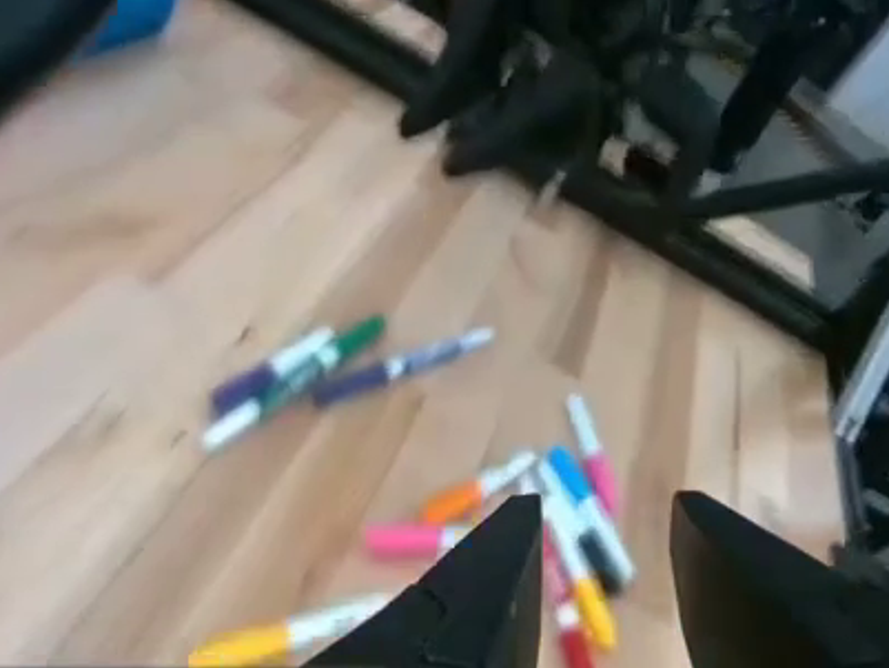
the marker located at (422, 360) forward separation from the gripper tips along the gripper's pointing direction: 0.319 m
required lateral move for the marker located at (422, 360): left
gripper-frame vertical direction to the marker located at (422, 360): down
